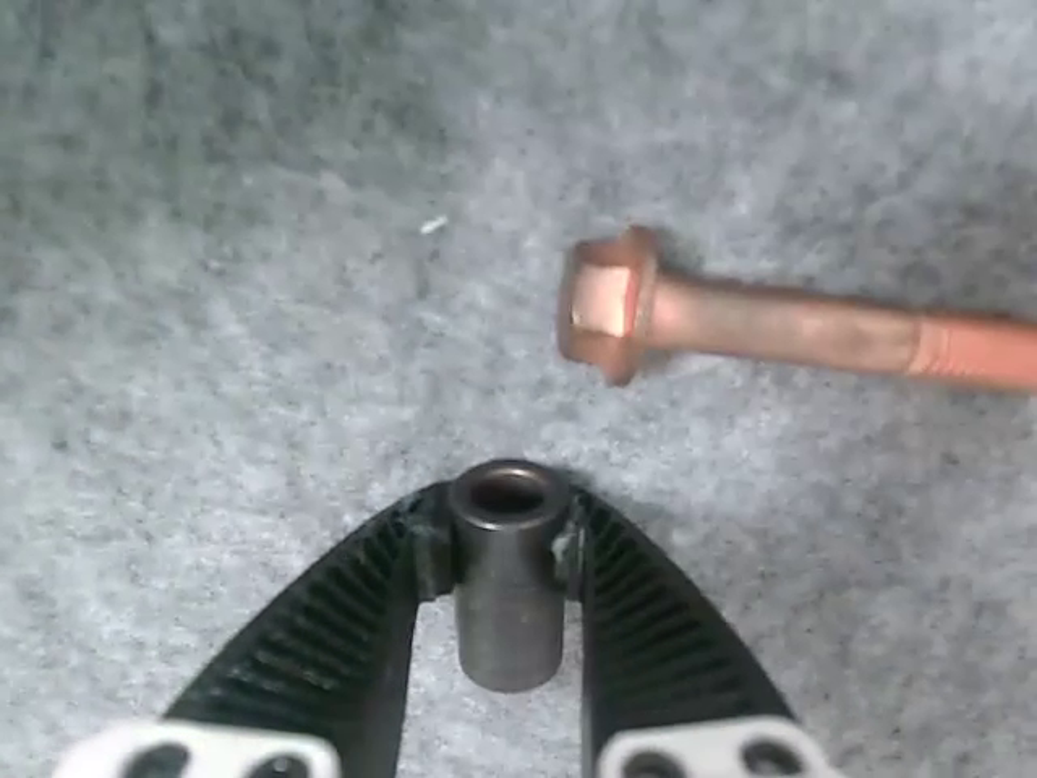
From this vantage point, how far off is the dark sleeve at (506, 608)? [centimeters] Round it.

roughly 11 centimeters

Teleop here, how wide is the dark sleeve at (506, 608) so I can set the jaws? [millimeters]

roughly 18 millimeters

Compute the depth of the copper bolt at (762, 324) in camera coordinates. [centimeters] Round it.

roughly 9 centimeters

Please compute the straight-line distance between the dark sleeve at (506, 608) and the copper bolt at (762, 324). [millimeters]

roughly 57 millimeters

